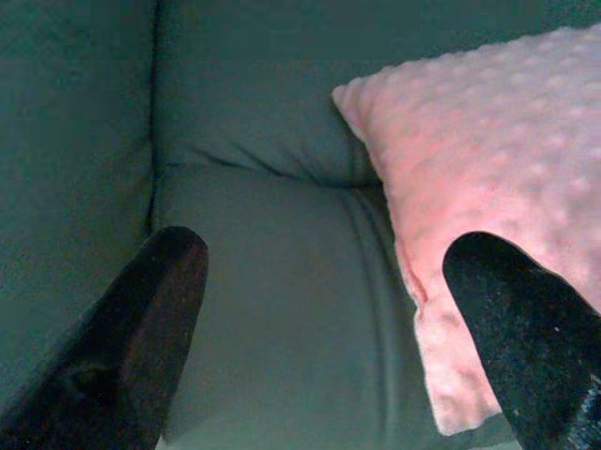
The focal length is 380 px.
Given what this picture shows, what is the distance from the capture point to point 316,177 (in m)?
0.321

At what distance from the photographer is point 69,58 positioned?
24.9cm

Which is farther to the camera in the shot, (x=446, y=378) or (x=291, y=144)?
(x=291, y=144)

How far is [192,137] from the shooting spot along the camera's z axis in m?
0.323

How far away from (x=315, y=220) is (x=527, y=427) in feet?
0.764

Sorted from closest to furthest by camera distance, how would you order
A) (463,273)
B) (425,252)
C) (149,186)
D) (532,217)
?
(463,273), (532,217), (425,252), (149,186)

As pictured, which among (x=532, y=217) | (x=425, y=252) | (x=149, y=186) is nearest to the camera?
(x=532, y=217)

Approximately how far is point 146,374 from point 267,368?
0.201 metres

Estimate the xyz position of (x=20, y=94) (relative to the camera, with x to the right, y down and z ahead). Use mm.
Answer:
(-165, -75, 219)

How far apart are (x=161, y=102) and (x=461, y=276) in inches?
12.40

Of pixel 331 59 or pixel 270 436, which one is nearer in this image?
pixel 270 436

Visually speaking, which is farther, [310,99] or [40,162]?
[310,99]

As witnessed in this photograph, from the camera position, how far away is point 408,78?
0.895ft

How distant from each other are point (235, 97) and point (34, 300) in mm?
214

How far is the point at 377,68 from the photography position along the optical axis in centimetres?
32.3

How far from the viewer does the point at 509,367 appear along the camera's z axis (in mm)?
76

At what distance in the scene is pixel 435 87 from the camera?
257 mm

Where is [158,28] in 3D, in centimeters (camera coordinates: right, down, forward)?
(-14.0, -18.7, 36.1)

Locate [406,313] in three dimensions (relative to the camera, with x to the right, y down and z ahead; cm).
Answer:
(7.0, 6.2, 26.3)

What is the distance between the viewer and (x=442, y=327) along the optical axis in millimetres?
213

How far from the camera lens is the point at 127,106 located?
0.976 ft

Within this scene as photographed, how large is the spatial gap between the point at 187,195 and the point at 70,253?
99 millimetres

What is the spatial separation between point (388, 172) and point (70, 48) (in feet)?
0.753
